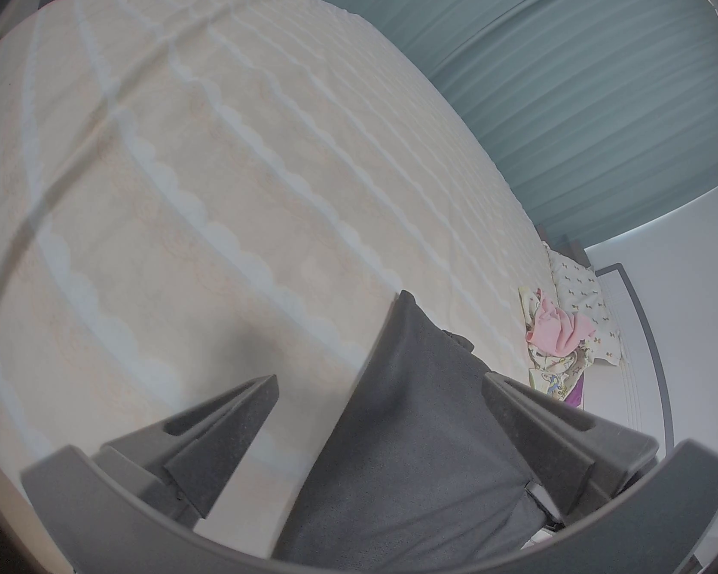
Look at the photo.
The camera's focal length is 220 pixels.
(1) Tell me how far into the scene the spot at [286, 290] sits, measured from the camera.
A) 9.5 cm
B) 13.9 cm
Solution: B
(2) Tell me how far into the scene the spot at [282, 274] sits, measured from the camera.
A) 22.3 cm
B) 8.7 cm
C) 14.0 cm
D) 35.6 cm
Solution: C
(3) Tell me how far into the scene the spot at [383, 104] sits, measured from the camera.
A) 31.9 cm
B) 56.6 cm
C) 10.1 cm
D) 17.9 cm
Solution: A
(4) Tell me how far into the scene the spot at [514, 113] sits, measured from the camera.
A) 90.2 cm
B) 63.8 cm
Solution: A
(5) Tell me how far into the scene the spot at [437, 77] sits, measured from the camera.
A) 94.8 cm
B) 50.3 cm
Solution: A
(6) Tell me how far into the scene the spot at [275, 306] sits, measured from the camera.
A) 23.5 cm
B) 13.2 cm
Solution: B
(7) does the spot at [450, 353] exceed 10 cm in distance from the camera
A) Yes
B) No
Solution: A
